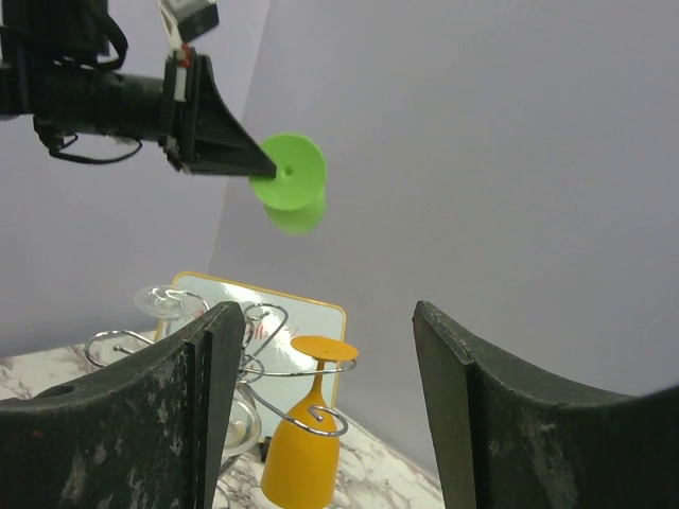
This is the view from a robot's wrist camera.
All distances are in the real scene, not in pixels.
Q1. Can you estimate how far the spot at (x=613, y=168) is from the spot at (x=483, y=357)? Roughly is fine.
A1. 69 cm.

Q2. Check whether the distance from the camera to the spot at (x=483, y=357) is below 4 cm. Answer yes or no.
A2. No.

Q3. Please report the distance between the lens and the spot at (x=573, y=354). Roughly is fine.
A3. 69 cm.

